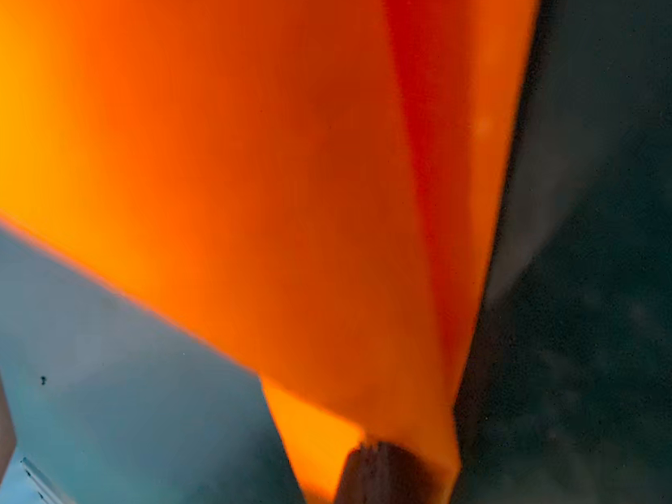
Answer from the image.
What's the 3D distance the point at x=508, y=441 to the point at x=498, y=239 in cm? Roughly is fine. Roughly 3 centimetres in a straight line.
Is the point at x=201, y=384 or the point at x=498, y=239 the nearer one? It's the point at x=498, y=239.
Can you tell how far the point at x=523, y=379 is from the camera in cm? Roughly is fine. I'd say 7 centimetres.
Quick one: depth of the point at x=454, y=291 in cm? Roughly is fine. Its depth is about 7 centimetres.
